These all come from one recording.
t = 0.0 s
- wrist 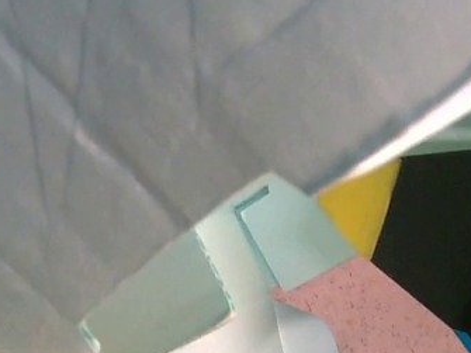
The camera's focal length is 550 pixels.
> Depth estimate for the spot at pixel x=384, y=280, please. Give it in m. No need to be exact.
0.49 m
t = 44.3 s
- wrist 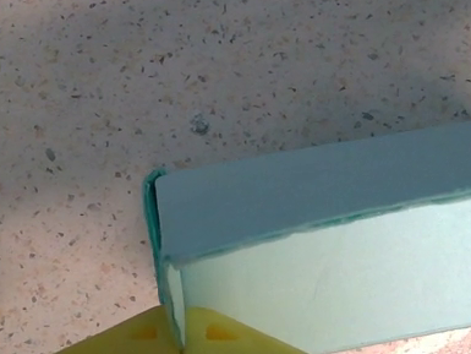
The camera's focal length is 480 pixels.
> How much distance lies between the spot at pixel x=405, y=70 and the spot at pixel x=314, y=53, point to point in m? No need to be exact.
0.04 m
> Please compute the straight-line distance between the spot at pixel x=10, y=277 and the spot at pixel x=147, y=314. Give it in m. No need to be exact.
0.13 m
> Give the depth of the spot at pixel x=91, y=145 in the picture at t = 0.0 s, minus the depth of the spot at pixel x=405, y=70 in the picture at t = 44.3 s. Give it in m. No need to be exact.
-0.16 m
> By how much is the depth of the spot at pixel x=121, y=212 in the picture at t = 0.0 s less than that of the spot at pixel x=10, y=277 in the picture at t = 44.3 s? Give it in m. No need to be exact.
0.13 m
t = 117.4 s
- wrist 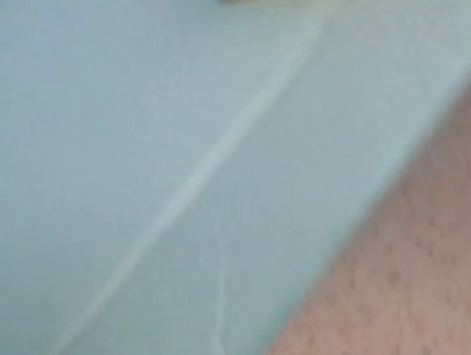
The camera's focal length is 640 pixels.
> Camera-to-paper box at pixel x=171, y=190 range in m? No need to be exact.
0.15 m
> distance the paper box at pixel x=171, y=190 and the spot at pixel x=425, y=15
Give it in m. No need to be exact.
0.07 m
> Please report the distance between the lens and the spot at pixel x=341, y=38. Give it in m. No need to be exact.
0.16 m
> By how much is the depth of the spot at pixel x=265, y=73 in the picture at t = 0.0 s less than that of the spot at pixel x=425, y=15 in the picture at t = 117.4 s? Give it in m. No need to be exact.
0.10 m
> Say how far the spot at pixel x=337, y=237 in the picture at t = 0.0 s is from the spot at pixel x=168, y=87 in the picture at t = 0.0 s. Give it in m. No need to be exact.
0.17 m
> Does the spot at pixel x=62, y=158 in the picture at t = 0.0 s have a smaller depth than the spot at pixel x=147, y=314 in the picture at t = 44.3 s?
Yes
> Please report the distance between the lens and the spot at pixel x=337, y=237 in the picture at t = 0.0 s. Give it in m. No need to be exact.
0.21 m
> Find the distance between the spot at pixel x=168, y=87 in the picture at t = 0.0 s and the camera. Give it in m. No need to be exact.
0.05 m
